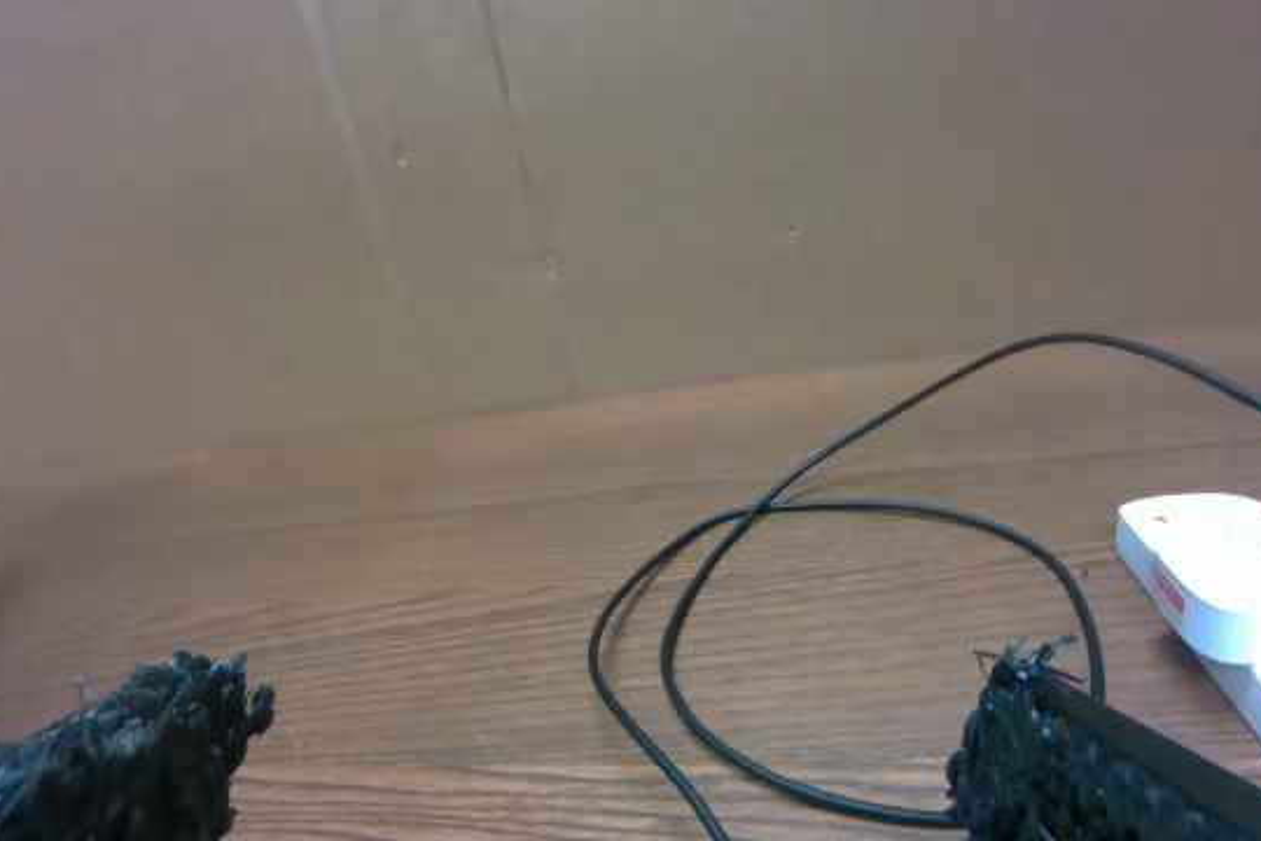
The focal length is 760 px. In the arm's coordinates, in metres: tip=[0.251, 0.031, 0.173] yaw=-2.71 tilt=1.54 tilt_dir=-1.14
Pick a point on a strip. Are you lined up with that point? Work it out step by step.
Strip: at (1252, 582)
Spot straight below the gripper: below the picture
Error right in the picture ≈ 0.196 m
Error up in the picture ≈ 0.139 m
Picture right, in the arm's axes = (cos(yaw), sin(yaw)) = (cos(-2.71), sin(-2.71)) = (-0.908, -0.418)
Picture up, in the arm's axes = (-sin(yaw), cos(yaw)) = (0.418, -0.908)
Move = error right × picture right + error up × picture up = 0.196 × (-0.908, -0.418) + 0.139 × (0.418, -0.908) = (-0.120, -0.208) m
New position = tip + move = (0.251, 0.031) + (-0.120, -0.208) = (0.131, -0.177) m
Length of the move = √((-0.120)² + (-0.208)²) = 0.240 m
Lined up (within 0.02 m)? 0.240 ≥ 0.02, so no
